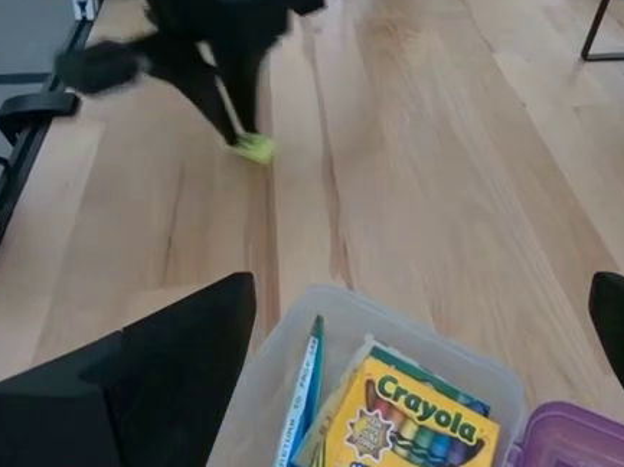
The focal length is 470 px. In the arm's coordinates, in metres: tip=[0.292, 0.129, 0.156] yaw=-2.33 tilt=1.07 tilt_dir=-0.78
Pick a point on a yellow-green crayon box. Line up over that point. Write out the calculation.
Yellow-green crayon box: at (401, 425)
Where the gripper would land: (391, 437)
Error right in the picture ≈ 0.004 m
Error up in the picture ≈ 0.006 m
Picture right, in the arm's axes = (cos(yaw), sin(yaw)) = (cos(-2.33), sin(-2.33)) = (-0.688, -0.725)
Picture up, in the arm's axes = (-sin(yaw), cos(yaw)) = (0.725, -0.688)
Move = error right × picture right + error up × picture up = 0.004 × (-0.688, -0.725) + 0.006 × (0.725, -0.688) = (0.002, -0.007) m
New position = tip + move = (0.292, 0.129) + (0.002, -0.007) = (0.294, 0.122) m
Length of the move = √(0.002² + (-0.007)²) = 0.007 m
Lined up already (within 0.02 m)? 0.007 < 0.02, so yes
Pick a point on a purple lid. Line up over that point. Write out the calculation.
Purple lid: at (574, 438)
Where the gripper would land: (391, 437)
Error right in the picture ≈ 0.094 m
Error up in the picture ≈ 0.007 m
Picture right, in the arm's axes = (cos(yaw), sin(yaw)) = (cos(-2.33), sin(-2.33)) = (-0.688, -0.725)
Picture up, in the arm's axes = (-sin(yaw), cos(yaw)) = (0.725, -0.688)
Move = error right × picture right + error up × picture up = 0.094 × (-0.688, -0.725) + 0.007 × (0.725, -0.688) = (-0.060, -0.073) m
New position = tip + move = (0.292, 0.129) + (-0.060, -0.073) = (0.232, 0.056) m
Length of the move = √((-0.060)² + (-0.073)²) = 0.094 m
Lined up already (within 0.02 m)? 0.094 ≥ 0.02, so no
